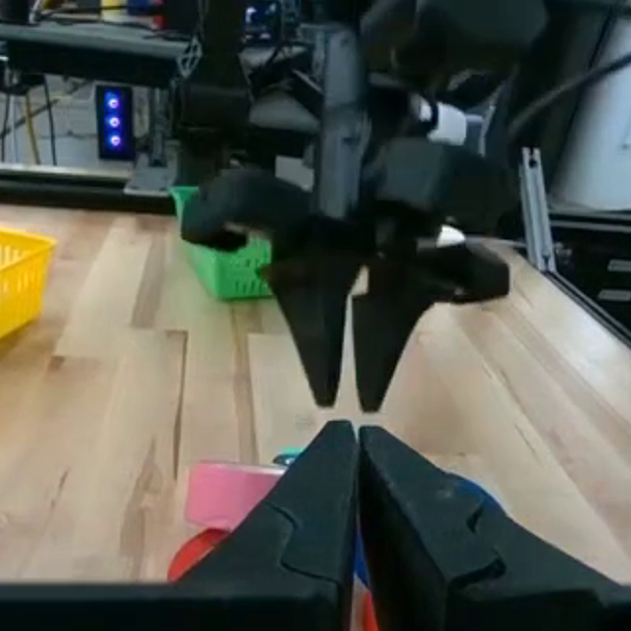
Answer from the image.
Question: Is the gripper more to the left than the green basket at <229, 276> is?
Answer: Nope.

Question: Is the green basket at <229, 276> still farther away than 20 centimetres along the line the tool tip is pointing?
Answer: Yep.

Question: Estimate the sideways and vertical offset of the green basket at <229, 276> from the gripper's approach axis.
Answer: Left by 7.0 centimetres, down by 7.6 centimetres.

